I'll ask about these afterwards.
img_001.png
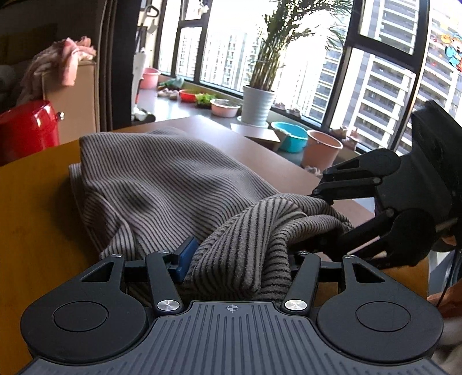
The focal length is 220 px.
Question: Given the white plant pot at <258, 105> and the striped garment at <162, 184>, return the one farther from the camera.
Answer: white plant pot

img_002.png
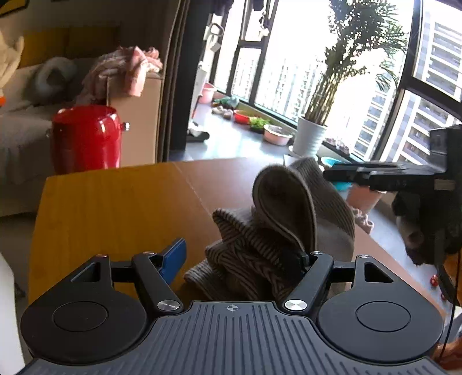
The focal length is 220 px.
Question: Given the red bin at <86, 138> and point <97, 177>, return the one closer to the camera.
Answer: point <97, 177>

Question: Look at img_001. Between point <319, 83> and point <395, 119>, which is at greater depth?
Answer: point <319, 83>

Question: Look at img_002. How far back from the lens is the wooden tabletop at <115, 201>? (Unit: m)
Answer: 0.30

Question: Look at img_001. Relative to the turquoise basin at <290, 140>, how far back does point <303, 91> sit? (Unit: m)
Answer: 0.26

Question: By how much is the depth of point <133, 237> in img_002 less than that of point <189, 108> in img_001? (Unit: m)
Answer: 2.15

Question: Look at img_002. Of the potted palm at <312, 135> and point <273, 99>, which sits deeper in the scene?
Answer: point <273, 99>

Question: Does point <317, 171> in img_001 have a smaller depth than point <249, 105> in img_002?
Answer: Yes

